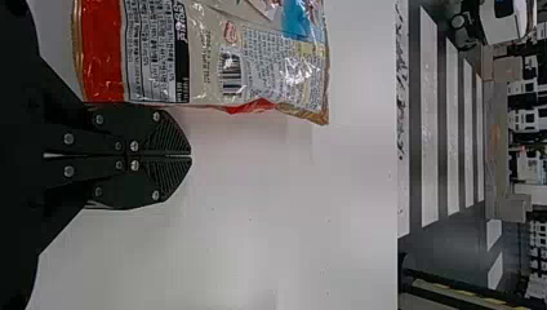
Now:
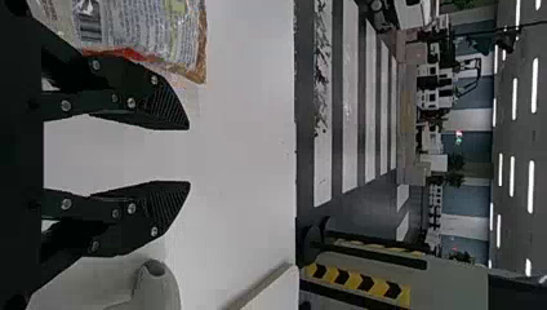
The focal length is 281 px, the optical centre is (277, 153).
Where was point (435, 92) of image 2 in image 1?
[533, 112]
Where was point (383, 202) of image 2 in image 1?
[470, 239]
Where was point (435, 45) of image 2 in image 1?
[532, 58]
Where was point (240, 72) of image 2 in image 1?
[347, 109]
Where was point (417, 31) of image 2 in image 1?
[507, 45]
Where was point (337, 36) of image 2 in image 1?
[414, 58]
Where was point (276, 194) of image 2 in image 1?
[380, 241]
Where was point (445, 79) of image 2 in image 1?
[545, 96]
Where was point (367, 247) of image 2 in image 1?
[454, 293]
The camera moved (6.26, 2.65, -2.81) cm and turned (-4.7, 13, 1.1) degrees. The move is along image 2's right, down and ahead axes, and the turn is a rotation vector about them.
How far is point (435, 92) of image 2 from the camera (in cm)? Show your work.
In image 1: (533, 112)
Lens distortion: small
With the camera's turn undone = (533, 112) rotated by (4.7, -13, -1.1) degrees = (437, 93)
Parallax in x = 437 - 435 = 2 px, too small to triangulate
Depth by eye ≈ 790.4 cm
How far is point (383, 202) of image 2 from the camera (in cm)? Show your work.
In image 1: (470, 239)
Lens distortion: small
With the camera's turn undone = (470, 239) rotated by (4.7, -13, -1.1) degrees = (386, 203)
Parallax in x = 386 - 383 = 3 px, too small to triangulate
Depth by eye ≈ 493.7 cm
